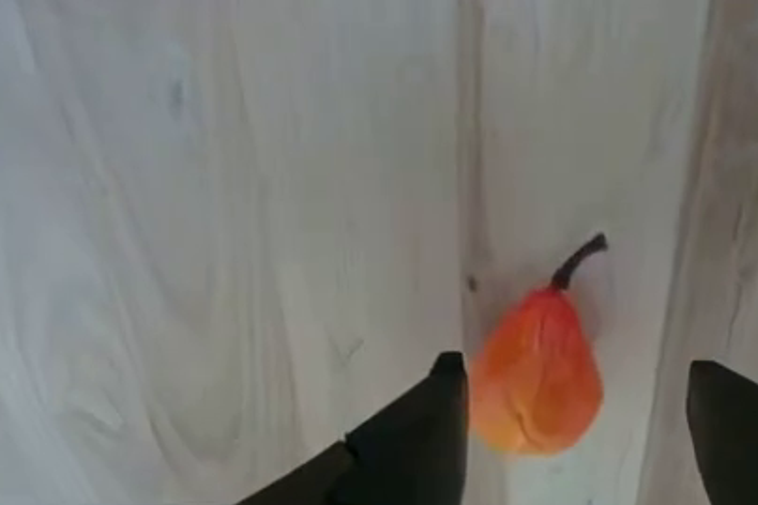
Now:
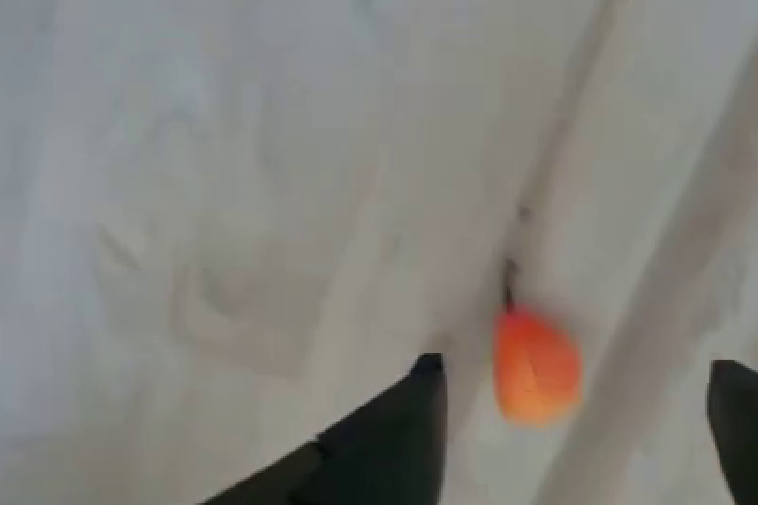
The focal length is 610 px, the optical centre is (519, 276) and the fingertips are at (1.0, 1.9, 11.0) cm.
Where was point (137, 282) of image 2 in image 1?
[131, 452]
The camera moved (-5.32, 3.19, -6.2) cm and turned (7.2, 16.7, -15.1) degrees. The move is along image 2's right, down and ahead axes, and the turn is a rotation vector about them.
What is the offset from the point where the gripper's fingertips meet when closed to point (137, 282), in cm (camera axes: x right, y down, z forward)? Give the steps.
In image 1: (131, 452)
Lens distortion: small
Corrected for the turn = (131, 452) rotated by (-7.2, -16.7, 15.1) degrees = (-275, 431)
Shift in x = -275 - 137 = -412 px
Pixels from centre = -275 - 519 = -794 px
Depth = (focal length · move right - pixels from centre · move ahead) / shift = (610 · (-5.32) - (-794) · (-6.2)) / (-412) = (-3245.2 - 4922.8) / (-412) = -8168 / (-412) = 19.8 cm
Right of the camera = (x - centre x) · depth / focal length = (137 - 519) · 19.8 / 610 = -12.4 cm
Down from the camera = (y - centre y) · depth / focal length = (282 - 276) · 19.8 / 610 = 0.2 cm
From the fingertips = (right, down, depth) - fingertips = (-12.4, 0.2, 19.8) - (1.0, 1.9, 11.0) = (-13.4, -1.7, 8.8) cm
If I closed now, would that point be between the fingertips? no
